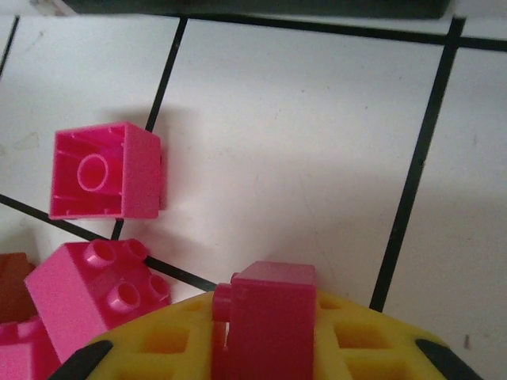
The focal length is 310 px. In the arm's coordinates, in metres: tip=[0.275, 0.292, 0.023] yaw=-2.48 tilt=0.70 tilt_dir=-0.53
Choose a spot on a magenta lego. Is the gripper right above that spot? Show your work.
Magenta lego: pixel (273, 313)
Where the gripper would land: (260, 308)
Gap right in the picture ≈ 0.011 m
Gap up in the picture ≈ 0.004 m
Picture right, in the arm's axes = (cos(yaw), sin(yaw)) = (cos(-2.48), sin(-2.48)) = (-0.789, -0.614)
Picture up, in the arm's axes = (-sin(yaw), cos(yaw)) = (0.614, -0.789)
Move = gap right * picture right + gap up * picture up = 0.011 * (-0.789, -0.614) + 0.004 * (0.614, -0.789) = (-0.006, -0.010) m
Target = tip + move = (0.275, 0.292) + (-0.006, -0.010) = (0.269, 0.282) m
Distance to move = sqrt((-0.006)^2 + (-0.010)^2) = 0.012 m
Lined up (within 0.02 m)? 0.012 < 0.02, so yes
